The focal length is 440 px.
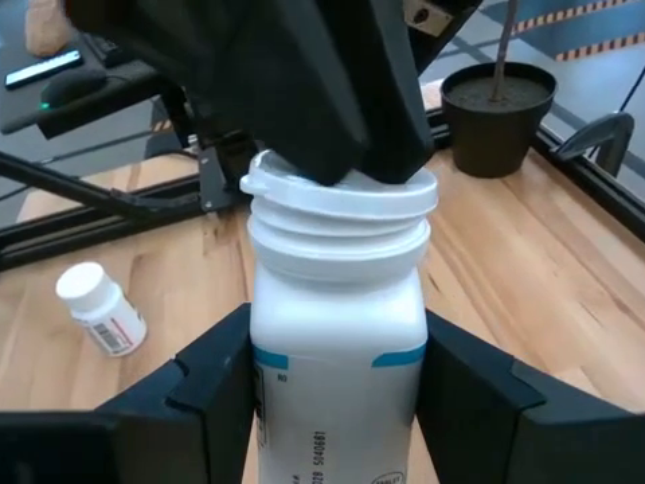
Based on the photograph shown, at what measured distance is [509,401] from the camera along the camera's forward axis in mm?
64

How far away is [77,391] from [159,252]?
188 mm

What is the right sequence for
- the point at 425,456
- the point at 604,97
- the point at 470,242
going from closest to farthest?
1. the point at 425,456
2. the point at 470,242
3. the point at 604,97

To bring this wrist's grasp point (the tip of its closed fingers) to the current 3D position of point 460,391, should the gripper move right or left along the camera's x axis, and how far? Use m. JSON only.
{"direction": "right", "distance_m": 0.021}

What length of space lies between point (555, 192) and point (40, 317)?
60.1cm

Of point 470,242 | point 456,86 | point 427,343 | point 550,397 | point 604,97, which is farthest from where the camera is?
point 604,97

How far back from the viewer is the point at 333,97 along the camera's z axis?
0.074 metres

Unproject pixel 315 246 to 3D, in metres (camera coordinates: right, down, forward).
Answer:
(-0.001, 0.001, 0.077)

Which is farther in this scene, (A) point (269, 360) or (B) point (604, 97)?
(B) point (604, 97)

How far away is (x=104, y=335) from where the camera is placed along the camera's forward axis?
401mm

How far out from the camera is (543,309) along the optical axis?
0.400 metres

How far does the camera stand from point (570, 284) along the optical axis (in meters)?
0.416

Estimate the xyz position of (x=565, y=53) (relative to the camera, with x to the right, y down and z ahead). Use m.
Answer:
(1.324, -1.036, 2.486)

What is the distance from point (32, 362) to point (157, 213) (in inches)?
8.70

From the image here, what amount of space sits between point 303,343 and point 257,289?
1.5cm

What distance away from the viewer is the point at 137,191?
23.65 inches

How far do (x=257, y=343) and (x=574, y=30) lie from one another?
3.208 m

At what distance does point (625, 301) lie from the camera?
15.58 inches

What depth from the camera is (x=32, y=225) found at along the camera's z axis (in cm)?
57.1

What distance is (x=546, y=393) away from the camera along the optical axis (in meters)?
0.065

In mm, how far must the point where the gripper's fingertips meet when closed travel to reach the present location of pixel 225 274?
396

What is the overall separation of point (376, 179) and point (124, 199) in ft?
1.691

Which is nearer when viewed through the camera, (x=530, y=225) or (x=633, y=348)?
(x=633, y=348)

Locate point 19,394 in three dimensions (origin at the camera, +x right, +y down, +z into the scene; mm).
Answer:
(-301, 151, 410)

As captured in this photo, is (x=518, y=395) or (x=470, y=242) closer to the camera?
(x=518, y=395)

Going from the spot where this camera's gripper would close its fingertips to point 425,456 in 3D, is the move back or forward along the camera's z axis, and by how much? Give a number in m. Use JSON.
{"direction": "forward", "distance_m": 0.215}

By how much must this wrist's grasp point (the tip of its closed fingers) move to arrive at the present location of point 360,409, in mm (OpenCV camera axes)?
(4, 13, -26)
